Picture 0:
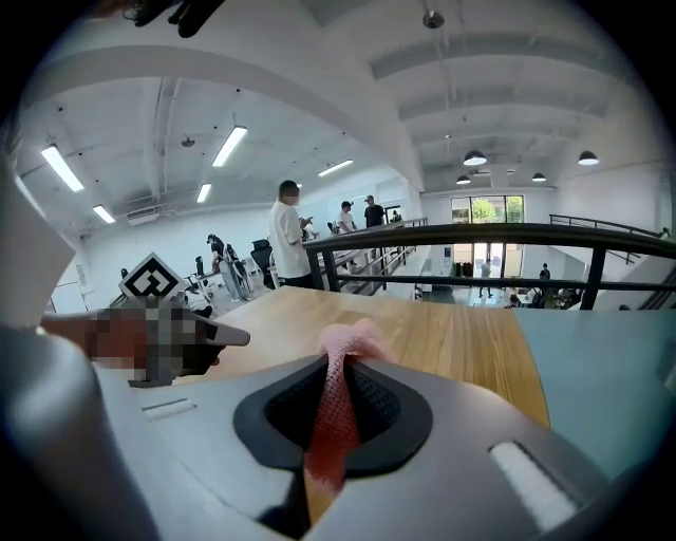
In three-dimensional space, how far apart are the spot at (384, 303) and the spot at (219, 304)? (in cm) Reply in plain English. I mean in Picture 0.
Straight-line distance, the spot at (384, 303) to the spot at (219, 304): 429 centimeters.
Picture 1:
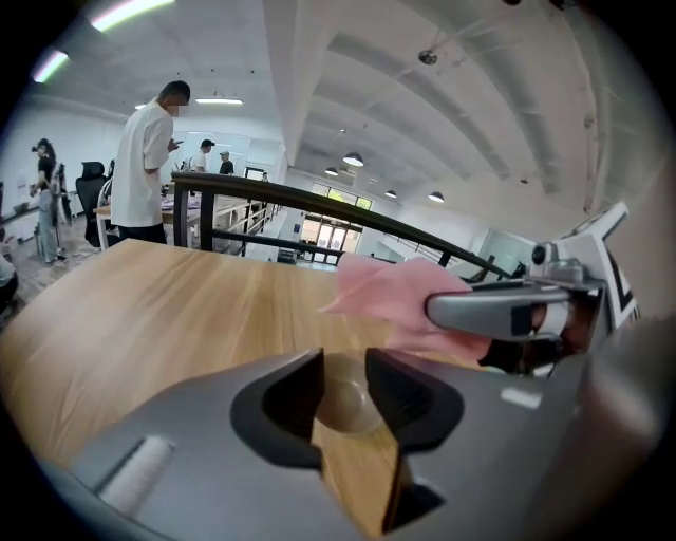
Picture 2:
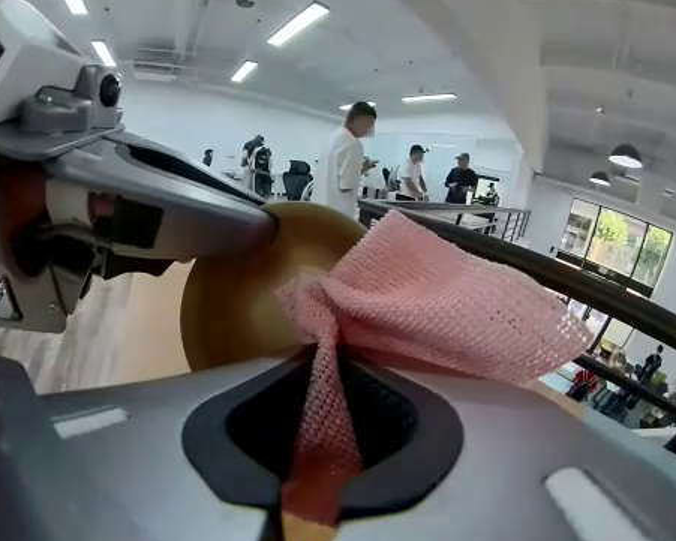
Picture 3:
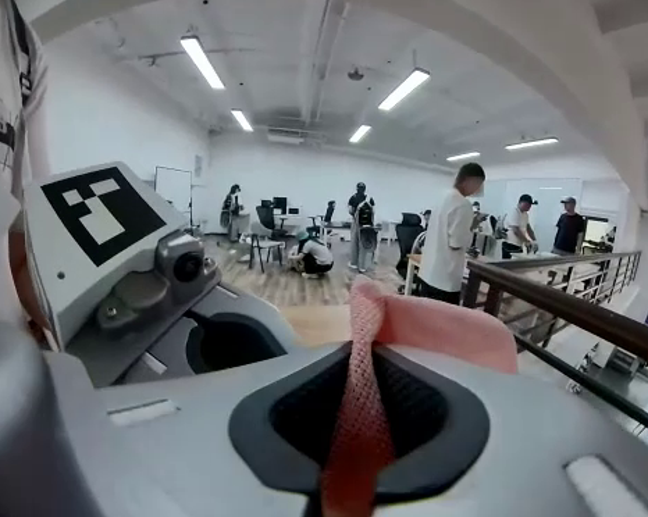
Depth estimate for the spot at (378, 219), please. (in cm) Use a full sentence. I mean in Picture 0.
The spot at (378, 219) has a depth from the camera of 378 centimeters.
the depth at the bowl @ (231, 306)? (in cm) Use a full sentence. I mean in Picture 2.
From where the picture was taken, the bowl @ (231, 306) is about 12 centimeters away.
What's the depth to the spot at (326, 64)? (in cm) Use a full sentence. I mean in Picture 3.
The estimated depth of the spot at (326, 64) from the camera is 264 centimeters.
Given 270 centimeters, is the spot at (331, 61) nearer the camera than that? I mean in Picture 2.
no
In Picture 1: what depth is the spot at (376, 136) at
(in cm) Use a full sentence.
In camera coordinates, the spot at (376, 136) has a depth of 415 centimeters.
